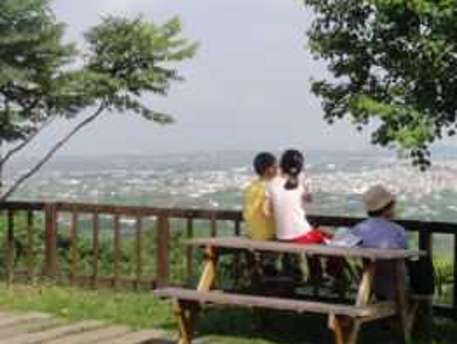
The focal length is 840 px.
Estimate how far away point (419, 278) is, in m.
6.727
